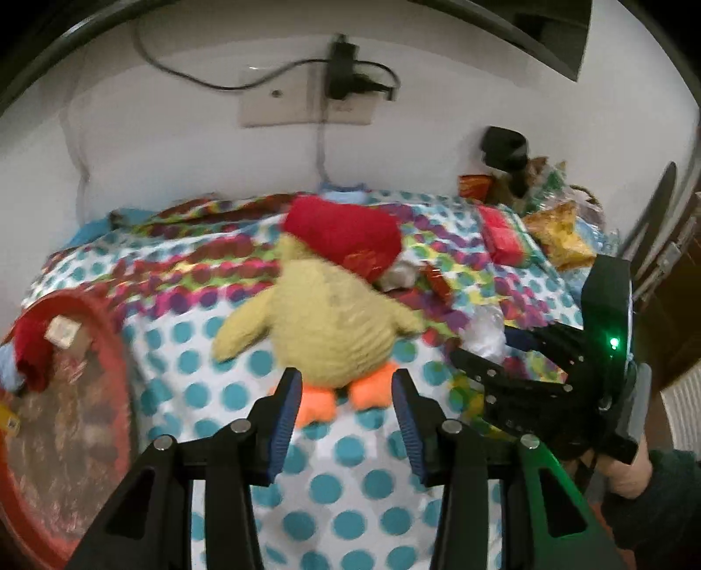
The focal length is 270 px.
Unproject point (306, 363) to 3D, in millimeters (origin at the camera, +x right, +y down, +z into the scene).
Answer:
(-25, 39, 168)

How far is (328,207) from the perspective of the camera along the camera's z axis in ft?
0.718

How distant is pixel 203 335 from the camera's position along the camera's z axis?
228 mm

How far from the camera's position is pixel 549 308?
0.988ft

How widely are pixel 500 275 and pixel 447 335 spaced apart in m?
0.146

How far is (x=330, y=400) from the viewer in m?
0.187

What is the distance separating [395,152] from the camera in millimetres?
362

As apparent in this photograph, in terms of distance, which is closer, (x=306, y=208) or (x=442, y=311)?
(x=306, y=208)

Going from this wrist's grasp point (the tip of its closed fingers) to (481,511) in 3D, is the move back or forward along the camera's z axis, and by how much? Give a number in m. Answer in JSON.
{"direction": "back", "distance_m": 0.089}

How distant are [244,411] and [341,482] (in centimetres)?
9.3

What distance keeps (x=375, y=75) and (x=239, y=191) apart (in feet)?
0.831

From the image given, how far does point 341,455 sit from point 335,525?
5.8cm

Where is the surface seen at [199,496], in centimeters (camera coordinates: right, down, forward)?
(-11.0, 14.6, 14.0)

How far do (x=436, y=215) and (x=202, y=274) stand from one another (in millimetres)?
326

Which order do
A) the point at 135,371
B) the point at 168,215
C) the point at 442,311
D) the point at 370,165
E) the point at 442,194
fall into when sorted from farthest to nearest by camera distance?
1. the point at 442,194
2. the point at 370,165
3. the point at 168,215
4. the point at 442,311
5. the point at 135,371

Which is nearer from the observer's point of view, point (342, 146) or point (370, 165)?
point (342, 146)

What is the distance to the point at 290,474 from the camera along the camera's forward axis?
0.548 feet

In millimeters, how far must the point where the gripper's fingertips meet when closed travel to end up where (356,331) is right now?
39

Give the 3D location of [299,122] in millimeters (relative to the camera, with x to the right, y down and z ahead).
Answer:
(-60, -233, 290)

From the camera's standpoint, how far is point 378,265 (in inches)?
8.75

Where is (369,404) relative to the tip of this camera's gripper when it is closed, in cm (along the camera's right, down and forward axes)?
(1.8, 4.3, 6.5)

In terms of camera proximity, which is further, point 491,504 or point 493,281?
point 493,281

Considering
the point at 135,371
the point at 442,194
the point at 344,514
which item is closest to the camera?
the point at 344,514

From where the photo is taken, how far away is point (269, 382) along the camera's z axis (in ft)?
0.690

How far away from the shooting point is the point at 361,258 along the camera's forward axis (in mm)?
215

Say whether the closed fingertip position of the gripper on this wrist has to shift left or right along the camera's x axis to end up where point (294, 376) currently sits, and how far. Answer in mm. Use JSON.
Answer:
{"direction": "left", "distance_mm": 21}

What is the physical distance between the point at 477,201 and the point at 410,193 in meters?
0.150
